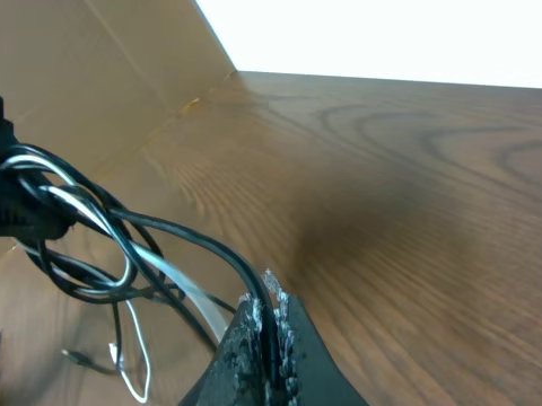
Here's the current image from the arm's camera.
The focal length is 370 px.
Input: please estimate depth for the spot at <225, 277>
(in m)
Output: 0.427 m.
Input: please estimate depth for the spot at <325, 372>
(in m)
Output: 0.059 m.
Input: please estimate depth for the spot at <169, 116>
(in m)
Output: 0.985 m.
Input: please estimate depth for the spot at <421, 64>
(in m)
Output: 0.503 m.
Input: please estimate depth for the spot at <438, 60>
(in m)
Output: 0.474 m.
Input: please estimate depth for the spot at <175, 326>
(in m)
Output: 0.409 m.
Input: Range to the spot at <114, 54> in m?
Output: 0.874 m.
